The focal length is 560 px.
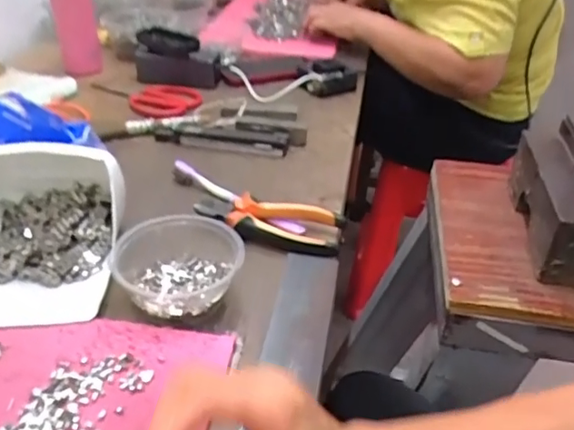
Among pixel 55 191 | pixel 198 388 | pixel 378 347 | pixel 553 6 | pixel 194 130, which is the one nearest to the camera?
pixel 198 388

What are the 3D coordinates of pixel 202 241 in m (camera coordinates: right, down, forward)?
(-0.076, 0.024, 0.501)

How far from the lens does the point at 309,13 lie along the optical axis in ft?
3.413

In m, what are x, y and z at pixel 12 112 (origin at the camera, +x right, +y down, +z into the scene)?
(-0.296, -0.110, 0.600)

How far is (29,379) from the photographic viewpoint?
0.400m

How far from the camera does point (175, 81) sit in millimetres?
890

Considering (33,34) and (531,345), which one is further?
(33,34)

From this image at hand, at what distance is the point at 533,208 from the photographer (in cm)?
62.9

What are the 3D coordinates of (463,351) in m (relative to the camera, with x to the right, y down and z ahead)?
(0.186, 0.144, 0.586)

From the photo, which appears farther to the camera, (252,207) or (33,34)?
(33,34)

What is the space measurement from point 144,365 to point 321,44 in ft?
2.556

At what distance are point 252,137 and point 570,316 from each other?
417 millimetres

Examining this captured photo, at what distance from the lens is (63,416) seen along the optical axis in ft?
1.225

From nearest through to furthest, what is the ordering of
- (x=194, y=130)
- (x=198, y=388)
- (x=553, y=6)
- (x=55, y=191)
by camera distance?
(x=198, y=388), (x=55, y=191), (x=194, y=130), (x=553, y=6)

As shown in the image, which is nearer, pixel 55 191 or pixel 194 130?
pixel 55 191

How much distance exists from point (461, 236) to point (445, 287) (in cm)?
9.2

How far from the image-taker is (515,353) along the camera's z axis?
57.8 cm

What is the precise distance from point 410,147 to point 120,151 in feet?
2.540

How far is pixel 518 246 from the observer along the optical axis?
634 mm

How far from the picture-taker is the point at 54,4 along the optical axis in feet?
2.863

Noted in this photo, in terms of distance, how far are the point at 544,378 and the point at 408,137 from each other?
0.754m

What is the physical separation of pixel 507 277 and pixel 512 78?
62.2 centimetres

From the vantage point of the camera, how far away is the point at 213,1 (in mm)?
1103
